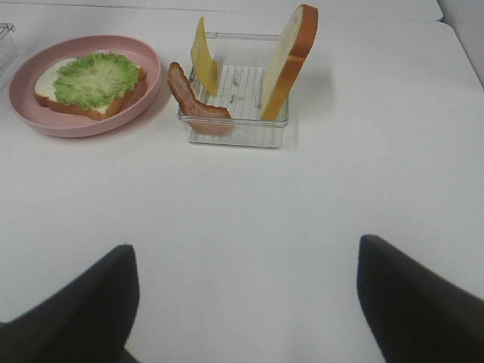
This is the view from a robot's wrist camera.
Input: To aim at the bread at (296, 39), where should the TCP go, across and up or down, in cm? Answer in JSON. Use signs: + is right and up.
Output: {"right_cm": 7, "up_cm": 5}
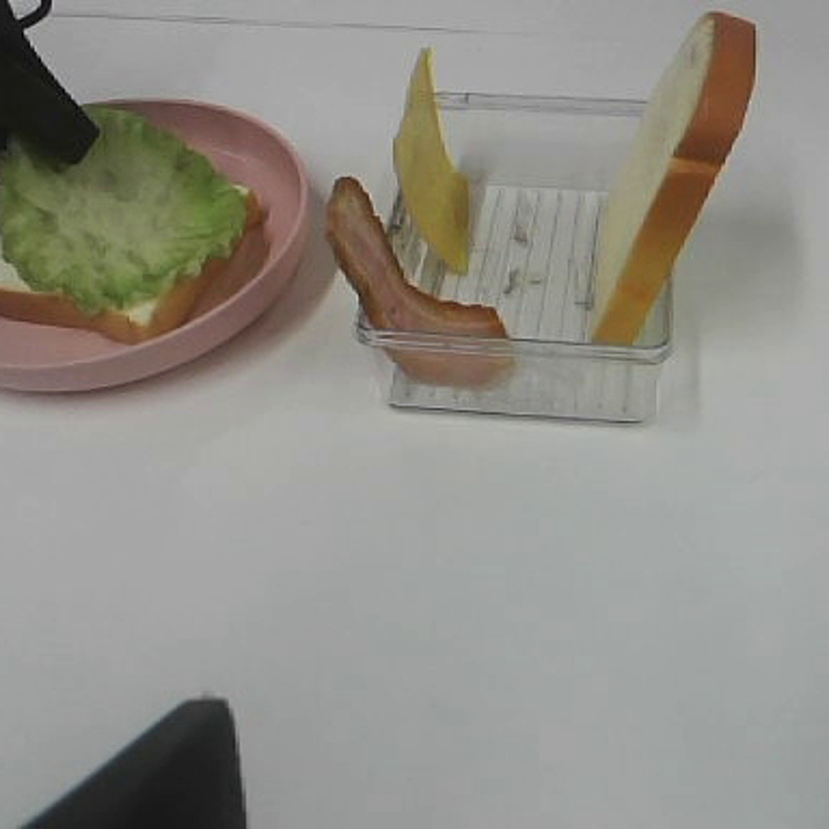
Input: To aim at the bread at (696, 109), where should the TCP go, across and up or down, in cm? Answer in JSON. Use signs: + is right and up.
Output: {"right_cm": 7, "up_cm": 6}
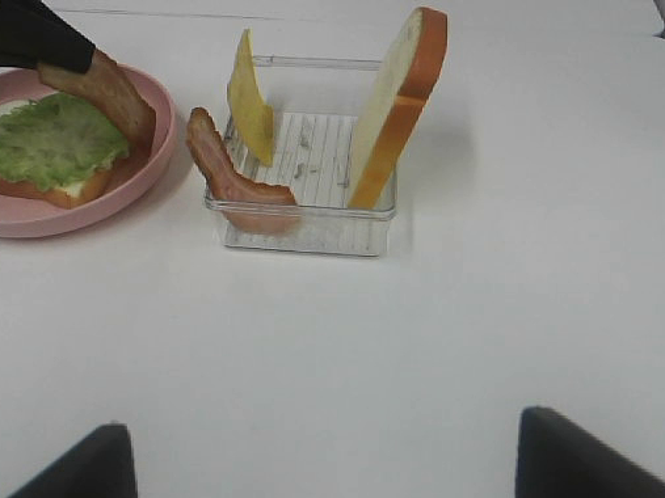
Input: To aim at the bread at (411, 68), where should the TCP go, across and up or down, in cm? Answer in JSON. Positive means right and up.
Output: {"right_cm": 7, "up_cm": 5}
